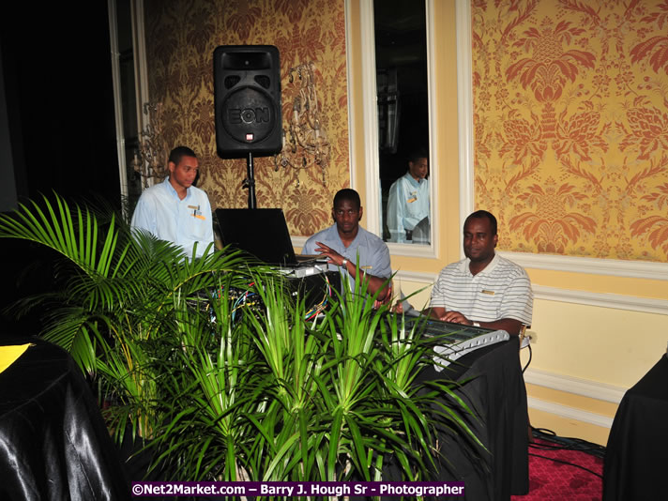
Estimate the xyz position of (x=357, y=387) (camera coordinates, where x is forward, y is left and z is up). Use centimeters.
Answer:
(117, -5, -28)

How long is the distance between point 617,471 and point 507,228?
5.13ft

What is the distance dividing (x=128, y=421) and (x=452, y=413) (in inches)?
53.2

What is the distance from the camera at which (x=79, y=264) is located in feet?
5.85

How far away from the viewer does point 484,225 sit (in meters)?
2.54

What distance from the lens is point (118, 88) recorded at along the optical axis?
18.1 ft

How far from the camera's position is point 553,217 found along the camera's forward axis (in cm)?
287

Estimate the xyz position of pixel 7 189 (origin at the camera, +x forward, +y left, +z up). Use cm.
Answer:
(432, 251, 47)

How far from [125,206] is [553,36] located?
4.03 m

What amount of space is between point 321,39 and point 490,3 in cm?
126

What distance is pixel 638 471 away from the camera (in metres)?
1.63

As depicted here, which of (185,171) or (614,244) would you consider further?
(185,171)

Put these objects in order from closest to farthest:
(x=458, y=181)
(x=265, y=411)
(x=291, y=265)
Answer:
(x=265, y=411), (x=291, y=265), (x=458, y=181)

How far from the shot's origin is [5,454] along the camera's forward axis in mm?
1198

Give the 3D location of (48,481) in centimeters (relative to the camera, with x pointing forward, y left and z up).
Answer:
(133, 67, -55)

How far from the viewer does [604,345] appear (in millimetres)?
2755

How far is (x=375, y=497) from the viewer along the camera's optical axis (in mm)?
1176

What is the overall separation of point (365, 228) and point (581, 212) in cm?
141

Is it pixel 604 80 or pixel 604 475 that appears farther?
pixel 604 80

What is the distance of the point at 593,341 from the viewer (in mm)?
2792

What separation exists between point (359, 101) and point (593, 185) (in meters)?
1.58

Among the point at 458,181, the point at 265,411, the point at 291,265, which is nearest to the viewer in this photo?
the point at 265,411

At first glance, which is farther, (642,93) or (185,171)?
(185,171)
